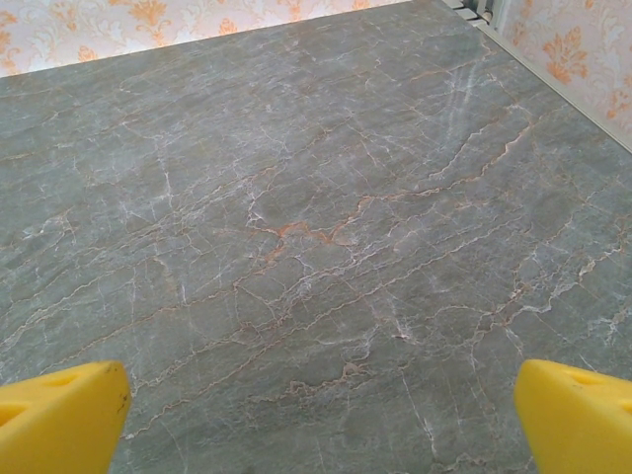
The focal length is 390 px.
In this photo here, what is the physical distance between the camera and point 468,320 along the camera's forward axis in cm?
16.9

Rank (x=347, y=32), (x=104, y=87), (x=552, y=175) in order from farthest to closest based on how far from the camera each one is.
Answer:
(x=347, y=32), (x=104, y=87), (x=552, y=175)

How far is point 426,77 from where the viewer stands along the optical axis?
0.30 m

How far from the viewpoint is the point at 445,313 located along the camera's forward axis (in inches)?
6.77

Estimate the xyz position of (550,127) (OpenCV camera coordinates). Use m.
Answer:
(0.149, -0.068, 0.247)

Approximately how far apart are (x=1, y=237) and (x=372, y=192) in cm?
21.7

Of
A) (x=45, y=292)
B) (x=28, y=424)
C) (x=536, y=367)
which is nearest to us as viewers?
(x=28, y=424)

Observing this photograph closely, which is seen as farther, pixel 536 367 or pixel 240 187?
pixel 240 187

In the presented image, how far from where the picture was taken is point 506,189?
0.22 meters

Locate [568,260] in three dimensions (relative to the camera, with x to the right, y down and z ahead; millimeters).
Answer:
(119, 13, 184)

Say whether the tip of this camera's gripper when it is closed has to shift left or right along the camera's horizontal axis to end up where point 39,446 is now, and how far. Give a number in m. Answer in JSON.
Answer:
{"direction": "left", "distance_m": 0.050}

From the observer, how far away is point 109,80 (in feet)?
1.09

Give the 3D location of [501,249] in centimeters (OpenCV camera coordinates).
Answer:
(9.0, 0.8, 19.1)

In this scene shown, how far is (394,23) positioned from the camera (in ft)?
1.18

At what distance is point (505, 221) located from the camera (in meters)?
0.20

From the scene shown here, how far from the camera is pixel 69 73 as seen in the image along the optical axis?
346mm

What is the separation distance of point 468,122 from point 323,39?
0.555 feet

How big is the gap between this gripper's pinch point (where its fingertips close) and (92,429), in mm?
51

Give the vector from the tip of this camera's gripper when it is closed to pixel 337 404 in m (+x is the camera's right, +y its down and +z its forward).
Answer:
(0.006, 0.032, 0.058)

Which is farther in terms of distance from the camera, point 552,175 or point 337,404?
point 552,175

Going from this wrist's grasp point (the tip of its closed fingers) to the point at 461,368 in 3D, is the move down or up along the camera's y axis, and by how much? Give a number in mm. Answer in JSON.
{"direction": "down", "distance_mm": 20}

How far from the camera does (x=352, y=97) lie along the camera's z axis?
0.29m

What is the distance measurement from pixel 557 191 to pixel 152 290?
223mm

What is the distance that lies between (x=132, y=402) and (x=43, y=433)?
100 mm

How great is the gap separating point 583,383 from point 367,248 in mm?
126

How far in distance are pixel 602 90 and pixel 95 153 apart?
0.41 metres

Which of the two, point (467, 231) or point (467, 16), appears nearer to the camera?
point (467, 231)
